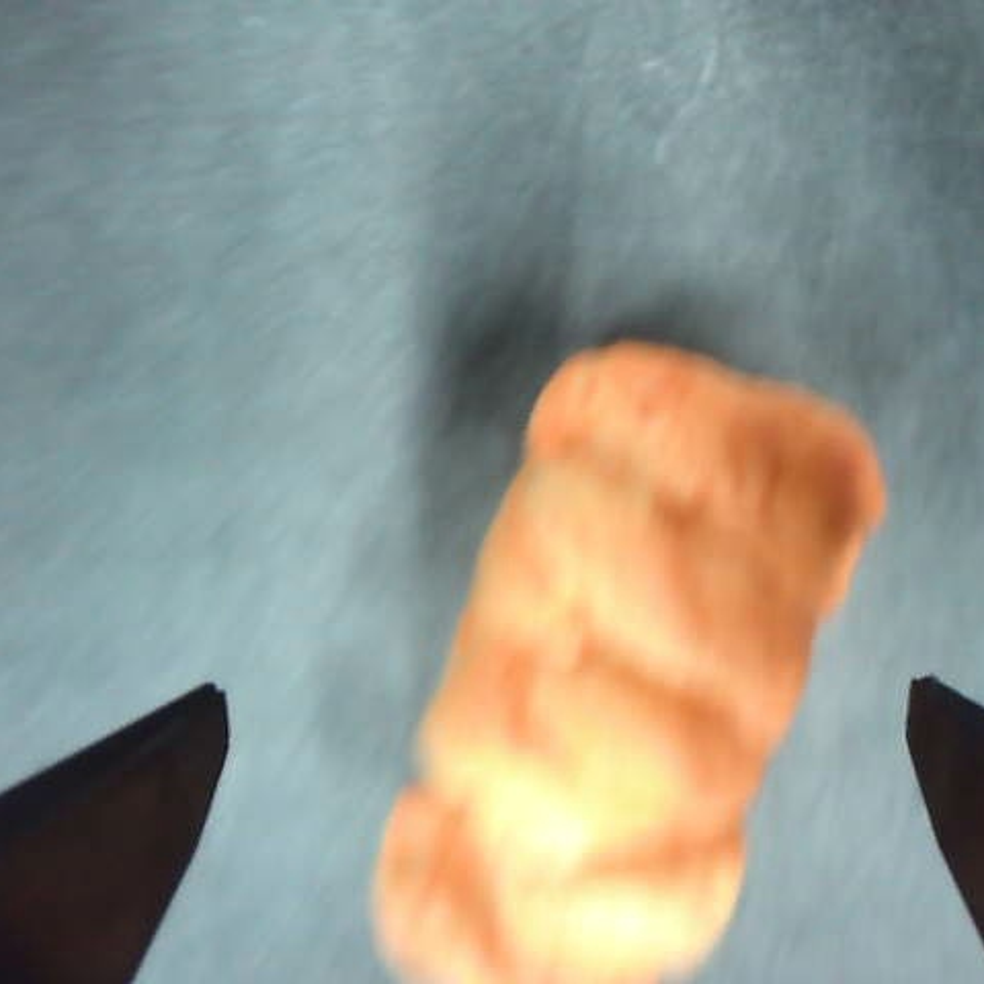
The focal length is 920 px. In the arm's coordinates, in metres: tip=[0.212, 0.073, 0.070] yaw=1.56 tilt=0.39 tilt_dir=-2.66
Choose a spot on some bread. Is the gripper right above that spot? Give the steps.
Bread: pixel (687, 513)
Where the gripper would land: (573, 711)
Error right in the image ~ 0.014 m
Error up in the image ~ 0.027 m
Image right, in the arm's axes = (cos(yaw), sin(yaw)) = (cos(1.56), sin(1.56)) = (0.011, 1.000)
Image up, in the arm's axes = (-sin(yaw), cos(yaw)) = (-1.000, 0.011)
Move = error right * image right + error up * image up = 0.014 * (0.011, 1.000) + 0.027 * (-1.000, 0.011) = (-0.027, 0.014) m
Target = tip + move = (0.212, 0.073) + (-0.027, 0.014) = (0.185, 0.087) m
Length of the move = sqrt((-0.027)**2 + 0.014**2) = 0.030 m
Lined up (within 0.02 m)? 0.030 >= 0.02, so no
